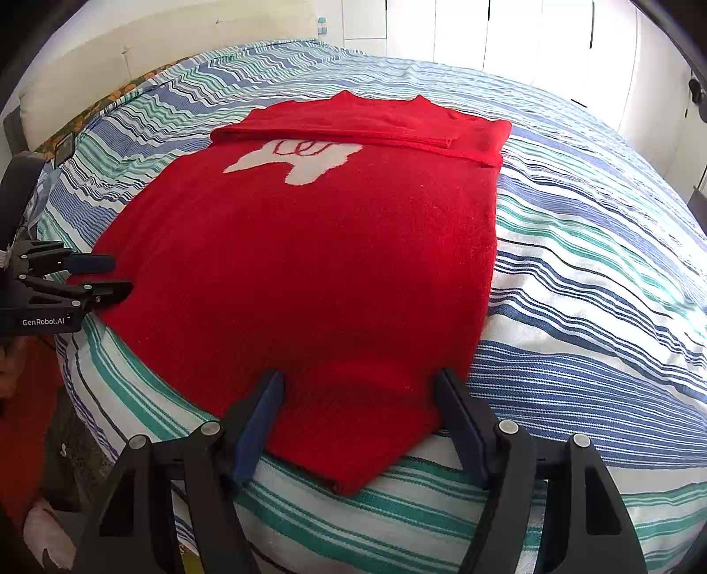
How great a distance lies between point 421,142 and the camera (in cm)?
22.6

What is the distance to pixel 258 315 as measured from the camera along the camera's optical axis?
0.117m

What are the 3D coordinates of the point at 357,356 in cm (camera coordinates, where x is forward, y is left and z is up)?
(10.5, -0.1, -2.1)

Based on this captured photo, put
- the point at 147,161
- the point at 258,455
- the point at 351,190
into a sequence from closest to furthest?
the point at 258,455 → the point at 351,190 → the point at 147,161

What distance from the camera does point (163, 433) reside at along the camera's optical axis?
8.2 centimetres

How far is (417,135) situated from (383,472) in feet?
0.906

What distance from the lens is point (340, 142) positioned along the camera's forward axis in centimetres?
23.9

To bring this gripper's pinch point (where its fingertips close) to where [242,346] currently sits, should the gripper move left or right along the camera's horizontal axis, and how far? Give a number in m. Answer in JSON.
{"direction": "left", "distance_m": 0.050}

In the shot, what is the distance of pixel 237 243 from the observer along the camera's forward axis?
0.144 metres

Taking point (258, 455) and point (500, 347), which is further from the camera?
point (500, 347)

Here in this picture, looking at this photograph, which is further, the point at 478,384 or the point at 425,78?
the point at 425,78

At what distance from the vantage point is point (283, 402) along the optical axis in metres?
0.098

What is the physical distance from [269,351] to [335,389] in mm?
33

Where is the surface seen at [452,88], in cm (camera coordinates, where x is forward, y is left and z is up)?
(48.6, -23.9, 52.8)

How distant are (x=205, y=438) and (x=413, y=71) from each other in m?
1.123

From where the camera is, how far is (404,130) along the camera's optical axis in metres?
0.241

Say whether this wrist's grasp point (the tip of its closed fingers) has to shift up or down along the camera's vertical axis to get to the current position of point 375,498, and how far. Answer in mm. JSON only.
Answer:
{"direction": "down", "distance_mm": 30}

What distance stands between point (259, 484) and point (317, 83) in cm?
74.7

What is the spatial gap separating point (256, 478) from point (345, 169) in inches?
8.04

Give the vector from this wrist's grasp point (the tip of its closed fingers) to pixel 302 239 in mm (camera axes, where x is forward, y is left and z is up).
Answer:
(13, 30, 70)

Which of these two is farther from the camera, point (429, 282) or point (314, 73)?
point (314, 73)

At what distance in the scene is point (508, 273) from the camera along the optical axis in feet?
0.433

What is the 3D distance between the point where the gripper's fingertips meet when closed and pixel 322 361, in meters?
0.031

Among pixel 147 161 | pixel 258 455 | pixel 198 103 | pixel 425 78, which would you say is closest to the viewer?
pixel 258 455

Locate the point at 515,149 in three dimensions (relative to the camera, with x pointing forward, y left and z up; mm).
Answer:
(252, -194, 185)

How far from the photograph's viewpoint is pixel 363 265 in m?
0.130

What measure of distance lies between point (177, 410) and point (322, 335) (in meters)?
0.073
